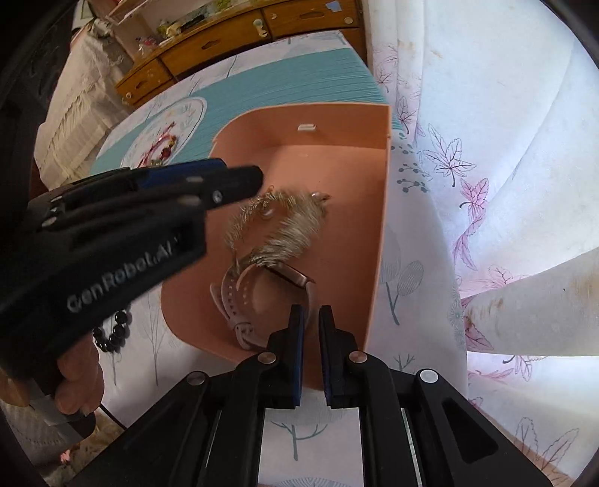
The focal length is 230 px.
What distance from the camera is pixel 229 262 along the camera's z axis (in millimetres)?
168

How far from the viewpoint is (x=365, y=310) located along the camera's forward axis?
13.9 cm

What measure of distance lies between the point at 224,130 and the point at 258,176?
0.080m

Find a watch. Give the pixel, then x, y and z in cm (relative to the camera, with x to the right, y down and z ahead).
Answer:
(262, 295), at (-3.3, 2.7, 15.5)

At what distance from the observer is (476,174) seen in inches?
10.28

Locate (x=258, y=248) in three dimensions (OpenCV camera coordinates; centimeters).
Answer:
(-3.5, -0.6, 15.8)

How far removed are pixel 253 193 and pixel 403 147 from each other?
13.9cm

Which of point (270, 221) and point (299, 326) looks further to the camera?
point (270, 221)

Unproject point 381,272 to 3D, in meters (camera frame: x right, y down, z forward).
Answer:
(0.048, 0.010, 0.147)

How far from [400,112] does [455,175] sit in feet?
0.902

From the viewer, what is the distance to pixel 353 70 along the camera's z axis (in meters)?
0.225

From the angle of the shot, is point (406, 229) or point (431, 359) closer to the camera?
point (431, 359)

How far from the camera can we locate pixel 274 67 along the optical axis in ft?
0.873

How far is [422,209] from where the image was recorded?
15.3 cm

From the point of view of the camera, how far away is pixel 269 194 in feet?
0.563

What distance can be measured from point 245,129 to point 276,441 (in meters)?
0.244

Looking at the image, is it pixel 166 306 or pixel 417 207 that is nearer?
pixel 166 306

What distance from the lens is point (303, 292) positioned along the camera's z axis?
0.149m
